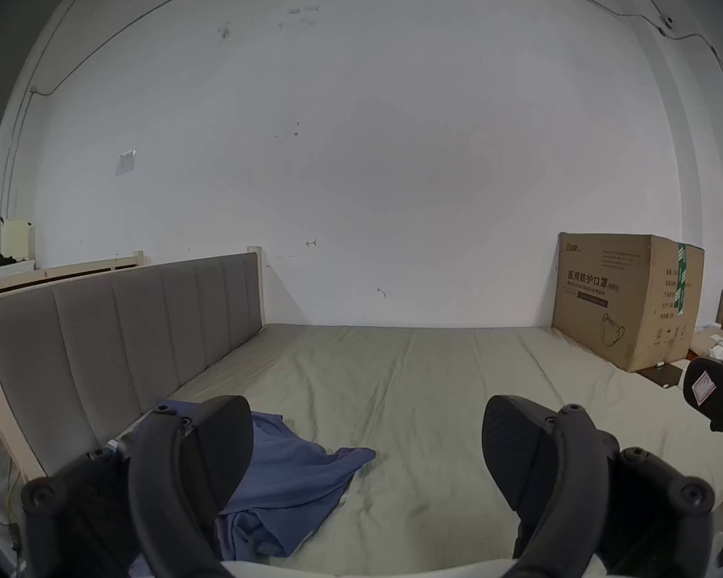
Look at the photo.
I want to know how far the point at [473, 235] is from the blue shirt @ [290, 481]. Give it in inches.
Roughly 45.7 inches

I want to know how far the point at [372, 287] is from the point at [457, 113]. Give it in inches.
Roughly 37.2 inches

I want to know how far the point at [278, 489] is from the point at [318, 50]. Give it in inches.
Roughly 68.8 inches

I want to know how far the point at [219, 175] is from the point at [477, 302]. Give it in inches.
Roughly 57.4 inches

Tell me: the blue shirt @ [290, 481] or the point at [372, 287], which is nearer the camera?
The blue shirt @ [290, 481]

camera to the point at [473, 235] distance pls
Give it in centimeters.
Roughly 114.7 centimeters

